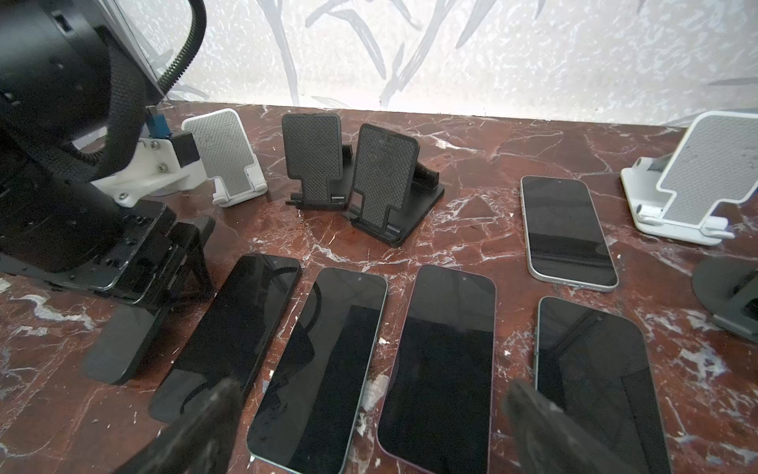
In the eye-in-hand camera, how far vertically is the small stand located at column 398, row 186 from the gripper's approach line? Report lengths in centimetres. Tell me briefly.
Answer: Approximately 1.2 cm up.
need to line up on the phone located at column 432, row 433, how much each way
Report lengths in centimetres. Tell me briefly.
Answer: You'd go 4.4 cm right and 10.1 cm down.
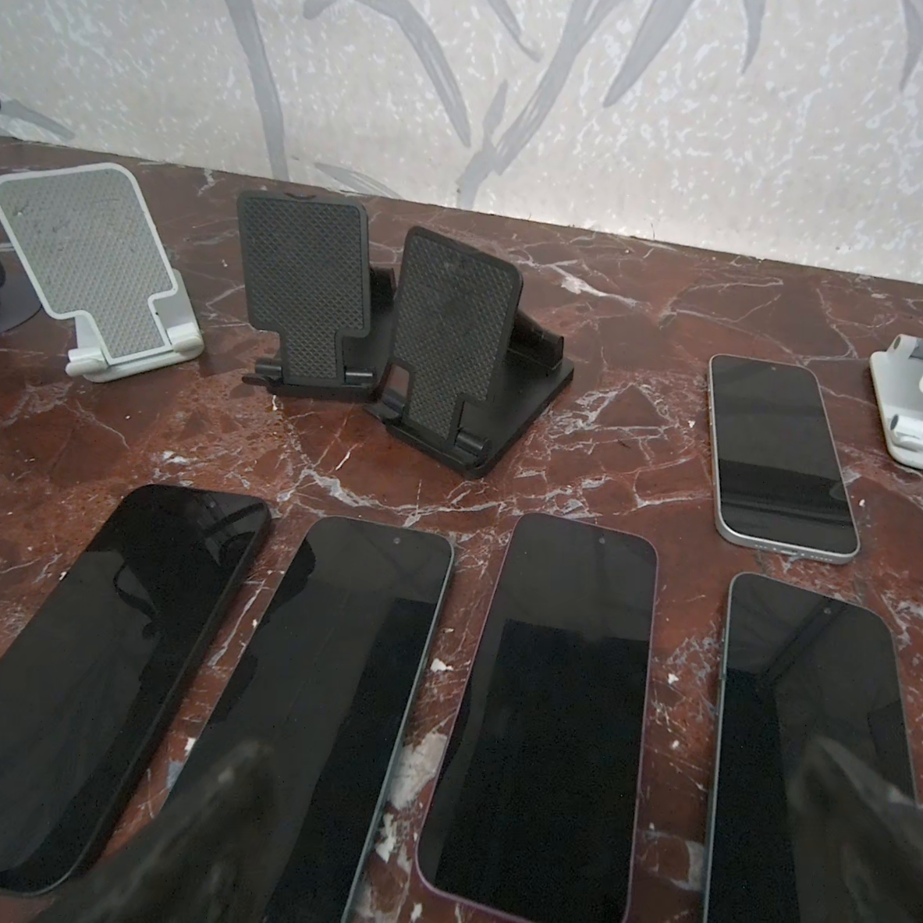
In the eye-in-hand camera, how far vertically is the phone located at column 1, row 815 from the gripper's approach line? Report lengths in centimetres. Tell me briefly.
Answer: Approximately 8.7 cm down.
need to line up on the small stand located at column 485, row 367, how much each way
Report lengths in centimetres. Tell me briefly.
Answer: You'd go 2.0 cm left and 1.0 cm up.
